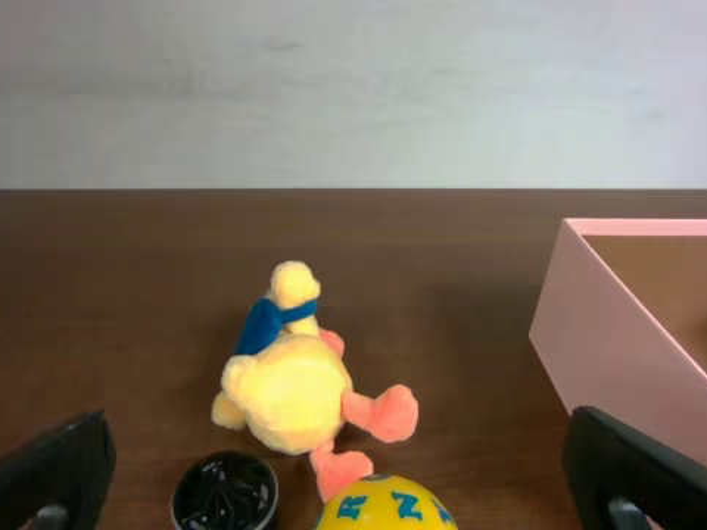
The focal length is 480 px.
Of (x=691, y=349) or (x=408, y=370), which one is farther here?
(x=691, y=349)

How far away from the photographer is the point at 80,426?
0.084 meters

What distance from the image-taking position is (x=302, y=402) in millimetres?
257

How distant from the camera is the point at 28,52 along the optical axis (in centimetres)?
51.6

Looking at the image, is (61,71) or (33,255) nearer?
(33,255)

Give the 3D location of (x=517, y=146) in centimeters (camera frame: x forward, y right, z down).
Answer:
(60.7, 20.7, -15.0)

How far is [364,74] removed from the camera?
1.808 feet

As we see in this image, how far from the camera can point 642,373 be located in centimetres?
24.4

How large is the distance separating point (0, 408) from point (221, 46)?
0.412 meters

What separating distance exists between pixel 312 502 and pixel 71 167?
0.536 m

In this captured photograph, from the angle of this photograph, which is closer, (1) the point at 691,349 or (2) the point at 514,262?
(1) the point at 691,349

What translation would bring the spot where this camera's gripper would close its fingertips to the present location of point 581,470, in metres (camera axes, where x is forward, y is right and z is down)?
(-0.005, 0.046, 0.005)

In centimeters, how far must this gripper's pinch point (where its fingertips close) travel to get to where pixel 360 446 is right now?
20.5

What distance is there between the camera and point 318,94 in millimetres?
560

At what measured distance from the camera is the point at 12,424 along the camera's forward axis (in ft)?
0.951

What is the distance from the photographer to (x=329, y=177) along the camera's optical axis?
0.617 m

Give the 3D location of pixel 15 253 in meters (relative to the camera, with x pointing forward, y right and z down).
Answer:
(0.465, -0.337, -0.011)

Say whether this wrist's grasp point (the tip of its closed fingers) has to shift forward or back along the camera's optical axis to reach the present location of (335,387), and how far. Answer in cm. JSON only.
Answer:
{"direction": "forward", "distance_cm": 17.1}

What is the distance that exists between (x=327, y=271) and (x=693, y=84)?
1.647 ft

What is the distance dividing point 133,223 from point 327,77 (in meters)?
0.276

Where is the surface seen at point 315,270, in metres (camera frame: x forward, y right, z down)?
(0.452, -0.036, 0.005)

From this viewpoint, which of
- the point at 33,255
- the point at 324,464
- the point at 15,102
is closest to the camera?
the point at 324,464

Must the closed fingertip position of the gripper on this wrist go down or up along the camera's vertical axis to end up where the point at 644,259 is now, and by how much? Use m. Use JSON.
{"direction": "up", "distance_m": 0.038}

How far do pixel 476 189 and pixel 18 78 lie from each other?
564 millimetres

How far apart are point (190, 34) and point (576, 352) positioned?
0.492 m

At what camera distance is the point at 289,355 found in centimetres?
26.6

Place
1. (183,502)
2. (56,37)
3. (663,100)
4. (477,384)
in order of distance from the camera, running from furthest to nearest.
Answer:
(663,100), (56,37), (477,384), (183,502)
